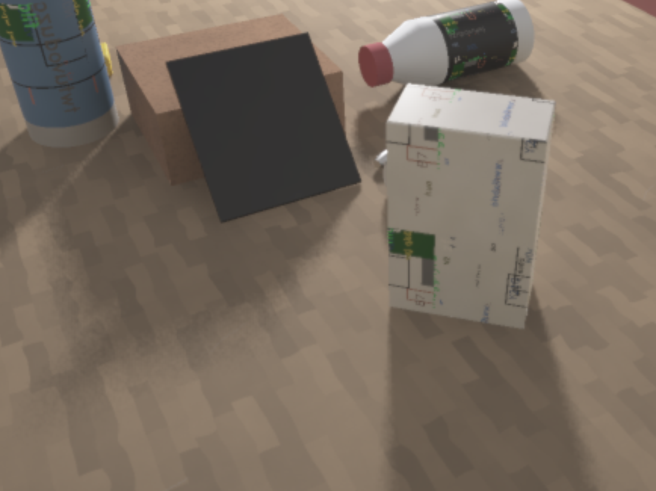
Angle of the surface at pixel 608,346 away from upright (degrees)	90
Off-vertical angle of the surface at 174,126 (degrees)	0
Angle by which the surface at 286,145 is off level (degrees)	44
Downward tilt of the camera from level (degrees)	38
